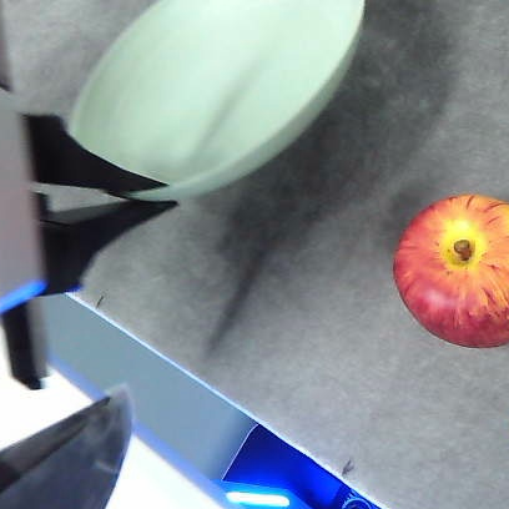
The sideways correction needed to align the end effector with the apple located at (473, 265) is 6.5 centimeters to the right.
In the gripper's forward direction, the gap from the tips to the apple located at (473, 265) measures 12.3 centimeters.
